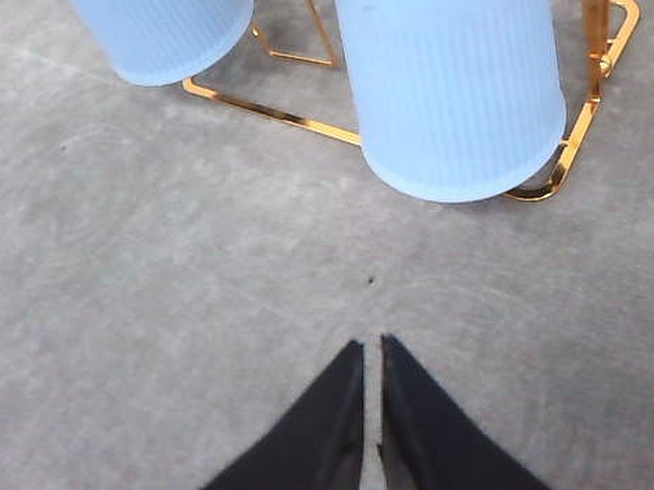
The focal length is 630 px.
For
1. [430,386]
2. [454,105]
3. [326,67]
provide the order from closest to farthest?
1. [430,386]
2. [454,105]
3. [326,67]

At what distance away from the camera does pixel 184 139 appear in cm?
35.3

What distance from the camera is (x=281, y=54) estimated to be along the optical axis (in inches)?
14.22

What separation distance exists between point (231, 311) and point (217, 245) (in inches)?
1.47

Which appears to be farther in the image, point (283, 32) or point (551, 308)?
point (283, 32)

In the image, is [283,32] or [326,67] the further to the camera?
[283,32]

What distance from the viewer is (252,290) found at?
11.48 inches

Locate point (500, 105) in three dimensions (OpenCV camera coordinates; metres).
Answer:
(0.058, -0.047, 0.204)

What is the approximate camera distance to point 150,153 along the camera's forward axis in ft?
1.167

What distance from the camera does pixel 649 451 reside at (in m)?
0.212

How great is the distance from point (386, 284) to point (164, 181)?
0.465 feet

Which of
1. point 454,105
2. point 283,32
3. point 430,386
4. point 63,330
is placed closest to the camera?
point 430,386

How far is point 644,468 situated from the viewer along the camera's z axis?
0.209 meters

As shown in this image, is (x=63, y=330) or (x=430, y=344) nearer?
(x=430, y=344)

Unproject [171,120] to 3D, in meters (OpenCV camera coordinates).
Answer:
(-0.088, -0.071, 0.364)

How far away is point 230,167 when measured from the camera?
13.10 inches

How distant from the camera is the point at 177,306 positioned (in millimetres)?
300

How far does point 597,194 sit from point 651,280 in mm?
44

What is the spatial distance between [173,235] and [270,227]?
2.05 inches

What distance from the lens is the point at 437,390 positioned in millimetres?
102

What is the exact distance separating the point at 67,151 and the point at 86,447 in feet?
0.584

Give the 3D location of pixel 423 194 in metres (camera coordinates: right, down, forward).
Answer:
(0.037, -0.019, 0.236)

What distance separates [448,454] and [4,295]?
0.310 m
